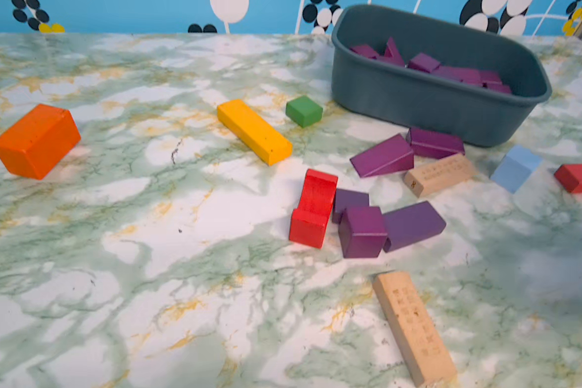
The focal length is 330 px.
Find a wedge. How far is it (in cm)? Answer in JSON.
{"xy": [383, 155], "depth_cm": 34.1}
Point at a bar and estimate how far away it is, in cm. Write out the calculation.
Pixel: (433, 143)
Edge pixels: (409, 140), (464, 151)
Size in the image = sqrt((464 - 409)^2 + (151 - 140)^2) = 56 px
Physical size: about 6.0 cm
Distance from the camera = focal length * physical size / size in the image = 330 * 6.0 / 56 = 35.4 cm
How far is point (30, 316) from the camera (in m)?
0.218
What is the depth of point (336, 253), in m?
0.277
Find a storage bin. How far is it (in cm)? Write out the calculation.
Pixel: (418, 100)
Edge pixels: (334, 49), (537, 104)
Size in the image = sqrt((537 - 334)^2 + (104 - 49)^2) = 210 px
Physical size: about 21.2 cm
Distance from the camera = focal length * physical size / size in the image = 330 * 21.2 / 210 = 33.3 cm
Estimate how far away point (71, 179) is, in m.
0.290
